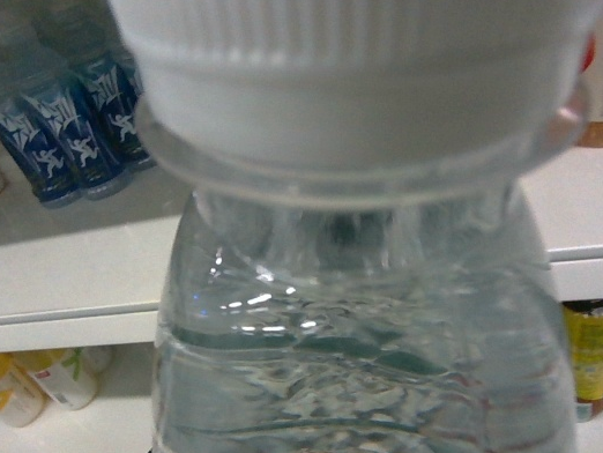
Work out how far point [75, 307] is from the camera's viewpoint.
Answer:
It's roughly 41.5 cm from the lens.
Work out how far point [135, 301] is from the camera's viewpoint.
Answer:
It's roughly 39.6 cm from the lens.
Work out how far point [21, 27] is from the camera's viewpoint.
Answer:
It's roughly 55.1 cm from the lens.
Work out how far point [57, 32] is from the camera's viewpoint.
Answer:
It's roughly 57.2 cm from the lens.
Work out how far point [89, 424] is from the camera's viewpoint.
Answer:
It's roughly 68.4 cm from the lens.
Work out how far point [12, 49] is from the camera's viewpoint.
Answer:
It's roughly 54.1 cm from the lens.
